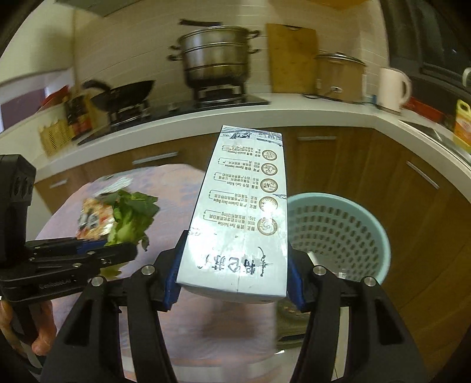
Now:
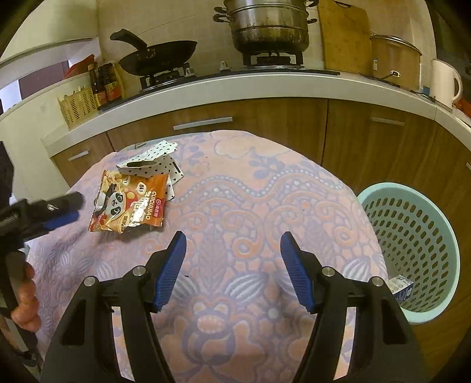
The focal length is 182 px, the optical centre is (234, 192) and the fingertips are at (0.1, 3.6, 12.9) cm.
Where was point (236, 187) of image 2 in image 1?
[170, 208]
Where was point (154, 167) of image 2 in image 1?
[118, 196]
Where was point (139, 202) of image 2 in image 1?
[109, 220]
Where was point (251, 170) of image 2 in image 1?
[182, 195]
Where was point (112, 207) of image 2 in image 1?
[91, 223]
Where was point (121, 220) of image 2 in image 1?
[97, 231]
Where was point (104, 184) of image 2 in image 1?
[85, 208]
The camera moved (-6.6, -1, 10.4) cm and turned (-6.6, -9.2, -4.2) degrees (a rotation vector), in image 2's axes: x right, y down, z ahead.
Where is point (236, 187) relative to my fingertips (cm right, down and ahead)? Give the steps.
Same point in image 1: (170, 208)
Lens distortion: too large to triangulate
Depth by eye ~ 22.2 cm
Right of the camera = (x - centre x) * depth / focal length = (236 - 234) * 22.2 / 182 = 0.2 cm
Down from the camera = (y - centre y) * depth / focal length = (187 - 192) * 22.2 / 182 = -0.6 cm
From the fingertips = (right, down, depth) - fingertips = (0.2, -0.6, 22.2) - (0.1, 3.6, 12.9) = (0.1, -4.2, 9.3) cm
Would the fingertips close on that exact spot? no
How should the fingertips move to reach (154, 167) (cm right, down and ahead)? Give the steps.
Same point in image 1: (118, 196)
Lens distortion: too large to triangulate
Depth by eye ~ 21.5 cm
Right of the camera ~ -10.2 cm
Down from the camera ~ -3.2 cm
From the fingertips = (right, down, depth) - fingertips = (-10.2, -3.2, 21.5) - (0.1, 3.6, 12.9) = (-10.3, -6.8, 8.6) cm
Would the fingertips close on that exact spot? no
